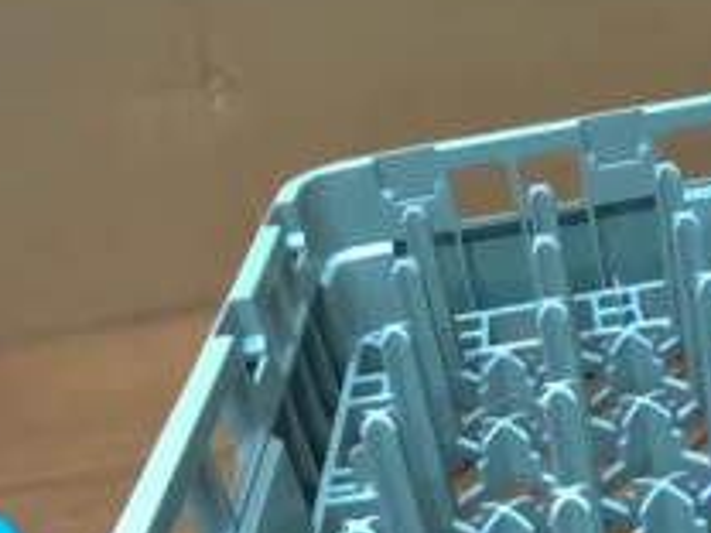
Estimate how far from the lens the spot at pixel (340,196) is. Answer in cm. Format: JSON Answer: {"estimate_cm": 51.1}
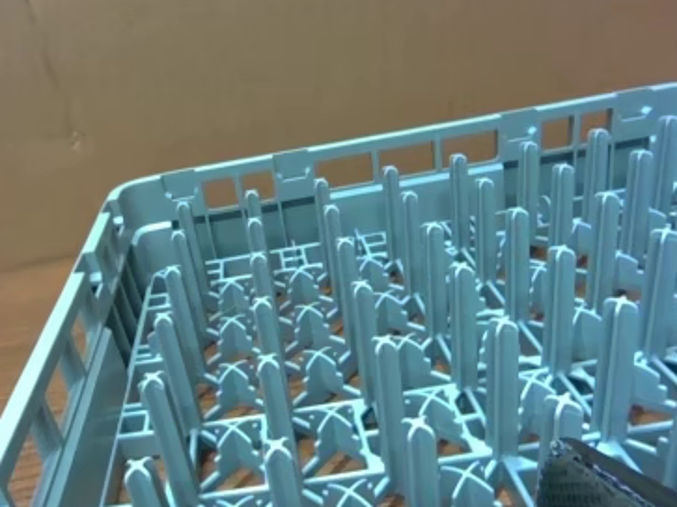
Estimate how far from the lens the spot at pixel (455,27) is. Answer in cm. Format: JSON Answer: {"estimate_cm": 56.7}
